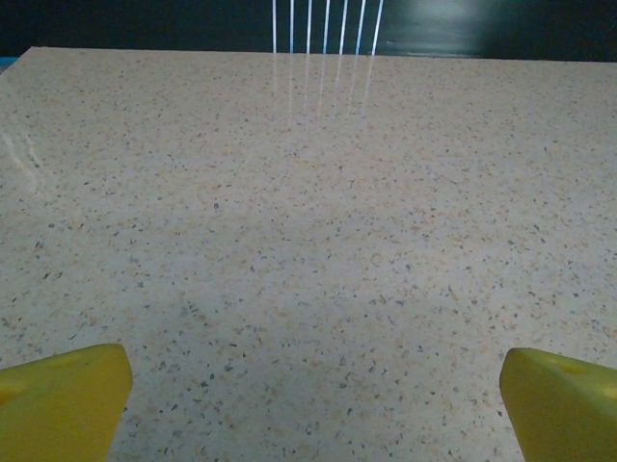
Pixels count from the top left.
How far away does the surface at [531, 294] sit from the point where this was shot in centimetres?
21.0 centimeters.
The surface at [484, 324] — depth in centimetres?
19.5 centimeters.
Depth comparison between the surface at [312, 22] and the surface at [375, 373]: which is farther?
The surface at [312, 22].
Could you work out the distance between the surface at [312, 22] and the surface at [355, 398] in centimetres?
37.5 centimeters.
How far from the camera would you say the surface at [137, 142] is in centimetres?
28.9 centimeters.
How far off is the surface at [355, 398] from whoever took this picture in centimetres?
16.7 centimeters.
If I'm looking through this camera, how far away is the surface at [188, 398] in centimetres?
16.3 centimeters.
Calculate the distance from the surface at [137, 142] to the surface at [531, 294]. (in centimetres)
29.0 centimeters.
